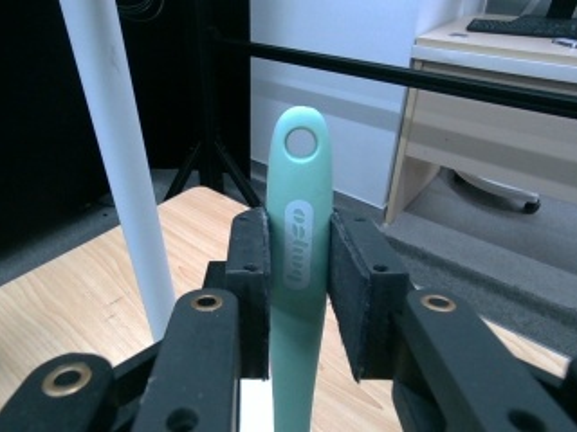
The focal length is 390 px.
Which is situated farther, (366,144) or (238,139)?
(238,139)

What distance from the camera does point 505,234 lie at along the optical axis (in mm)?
1662

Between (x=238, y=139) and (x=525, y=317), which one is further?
(x=238, y=139)

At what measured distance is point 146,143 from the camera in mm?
1720

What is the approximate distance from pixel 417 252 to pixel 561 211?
77.3cm

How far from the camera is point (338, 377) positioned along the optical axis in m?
0.428

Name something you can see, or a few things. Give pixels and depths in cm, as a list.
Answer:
- utensil [298,261]: 10.6 cm
- pole [119,170]: 17.0 cm

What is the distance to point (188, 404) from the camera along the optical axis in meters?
0.048

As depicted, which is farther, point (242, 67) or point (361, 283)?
point (242, 67)

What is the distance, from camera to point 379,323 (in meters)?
0.078

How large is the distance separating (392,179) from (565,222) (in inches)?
32.20

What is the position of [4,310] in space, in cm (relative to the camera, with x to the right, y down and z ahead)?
(-37.1, 12.4, 48.7)

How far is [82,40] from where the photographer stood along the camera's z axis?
14.1 centimetres

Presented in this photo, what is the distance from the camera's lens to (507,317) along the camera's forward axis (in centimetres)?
130.7

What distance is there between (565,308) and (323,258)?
1.559m

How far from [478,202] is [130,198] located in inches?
76.01

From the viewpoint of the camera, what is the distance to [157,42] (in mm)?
1550

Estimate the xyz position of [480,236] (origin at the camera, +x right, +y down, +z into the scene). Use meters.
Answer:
(0.784, 0.085, 1.651)
